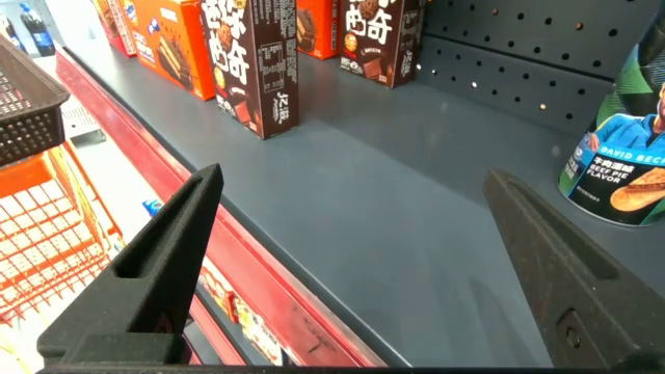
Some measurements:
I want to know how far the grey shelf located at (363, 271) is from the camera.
199 millimeters.
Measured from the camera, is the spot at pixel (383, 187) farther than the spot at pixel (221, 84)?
No.
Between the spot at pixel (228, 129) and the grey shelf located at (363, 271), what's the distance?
190 millimeters.
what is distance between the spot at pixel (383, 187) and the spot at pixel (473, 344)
119 millimeters.
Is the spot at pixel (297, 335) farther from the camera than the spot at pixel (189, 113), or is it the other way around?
The spot at pixel (189, 113).
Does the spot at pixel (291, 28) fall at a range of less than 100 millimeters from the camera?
No.
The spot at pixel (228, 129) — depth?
312 millimeters.
